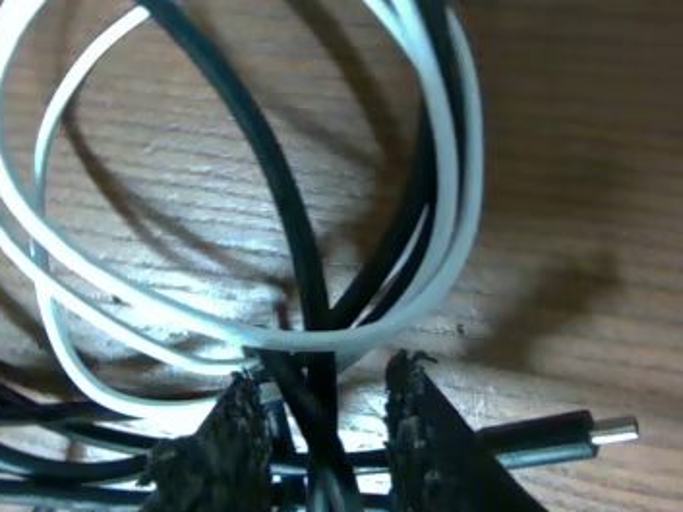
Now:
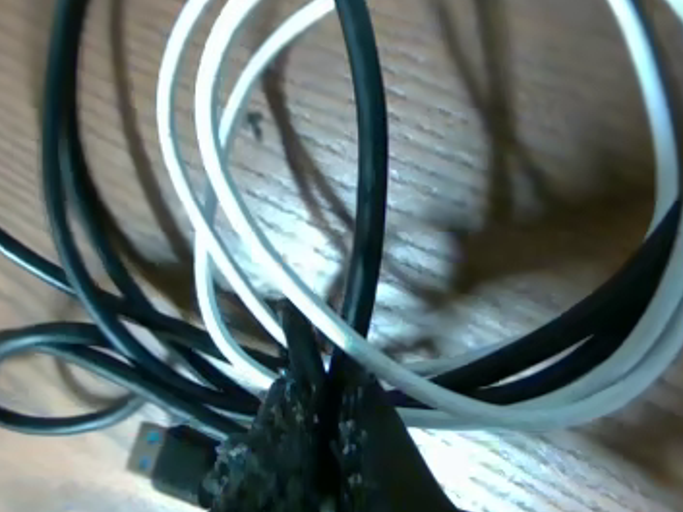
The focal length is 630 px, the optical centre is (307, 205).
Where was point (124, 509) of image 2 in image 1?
out of view
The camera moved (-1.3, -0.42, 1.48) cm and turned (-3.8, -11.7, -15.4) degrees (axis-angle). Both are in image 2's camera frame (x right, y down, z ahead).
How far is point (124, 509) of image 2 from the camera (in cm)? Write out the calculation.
Same point in image 1: out of view, so can't triangulate
Depth by eye ≈ 17.0 cm
